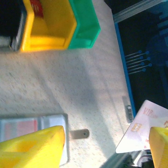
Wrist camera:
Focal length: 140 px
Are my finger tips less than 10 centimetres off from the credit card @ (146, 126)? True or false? True.
